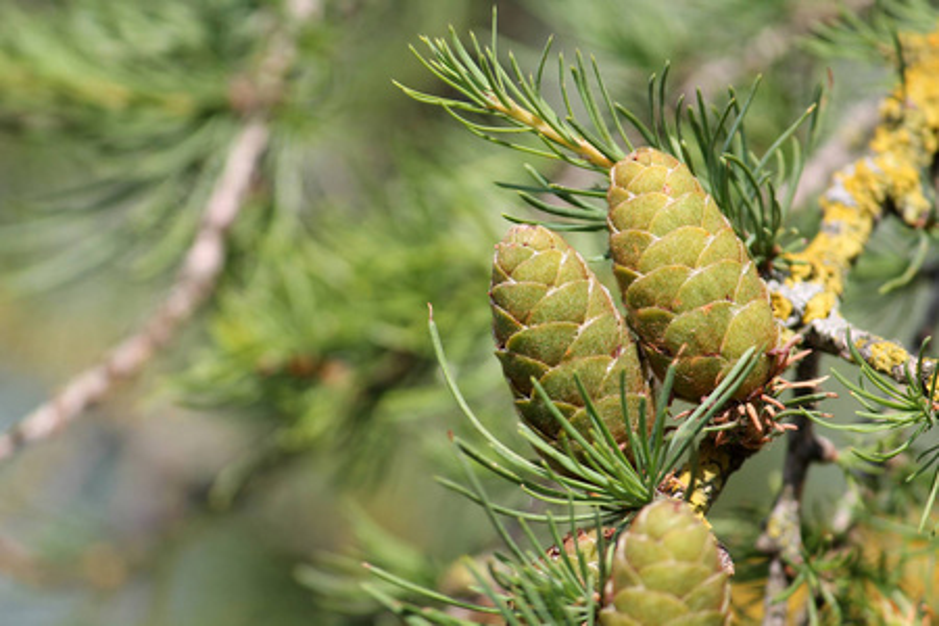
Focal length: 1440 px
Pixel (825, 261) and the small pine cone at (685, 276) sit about 3.3 cm from each other.
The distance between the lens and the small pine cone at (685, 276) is 17.0 cm.
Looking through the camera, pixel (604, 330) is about 17.2 cm away.
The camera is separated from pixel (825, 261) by 19.5 cm.
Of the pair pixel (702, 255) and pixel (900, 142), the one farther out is pixel (900, 142).
